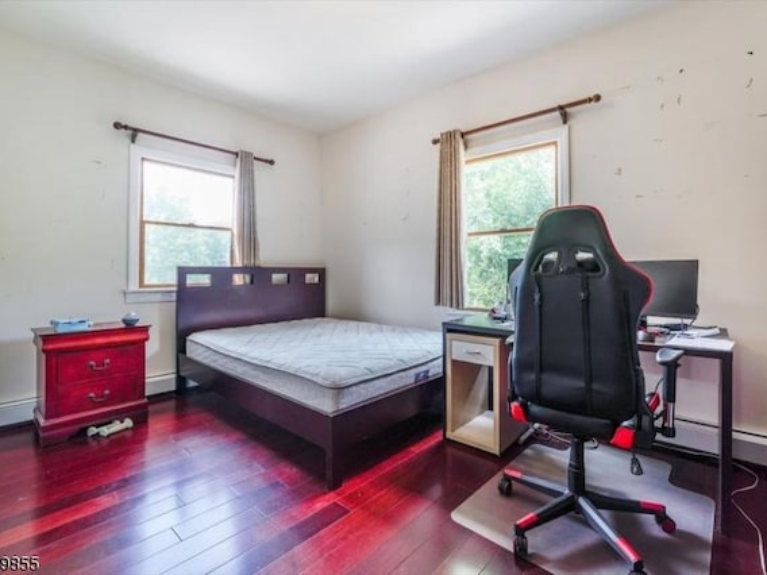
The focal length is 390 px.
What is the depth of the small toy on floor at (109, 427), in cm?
248.7
